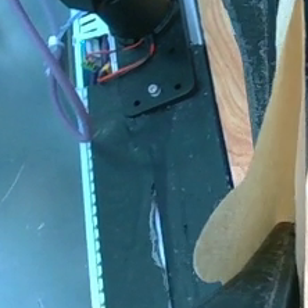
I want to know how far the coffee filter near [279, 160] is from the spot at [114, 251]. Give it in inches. 14.7 in
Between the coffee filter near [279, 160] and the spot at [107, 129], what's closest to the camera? the coffee filter near [279, 160]
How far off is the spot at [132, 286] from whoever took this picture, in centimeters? 47.1 cm
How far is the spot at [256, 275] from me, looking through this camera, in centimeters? 10.5 cm
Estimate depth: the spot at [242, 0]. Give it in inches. 5.3 in
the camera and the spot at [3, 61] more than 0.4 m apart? yes
